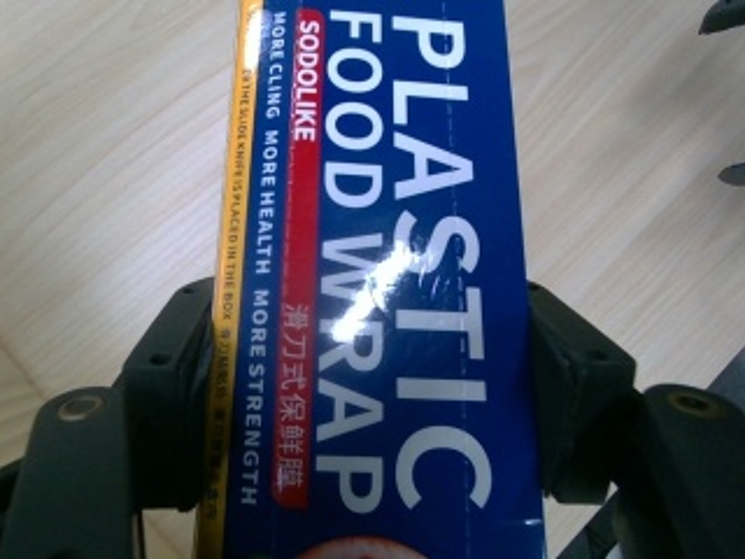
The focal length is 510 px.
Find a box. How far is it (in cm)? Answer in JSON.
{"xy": [371, 455], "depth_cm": 7.8}
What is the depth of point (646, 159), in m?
0.346
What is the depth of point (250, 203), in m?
0.091
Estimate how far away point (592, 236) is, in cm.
33.6
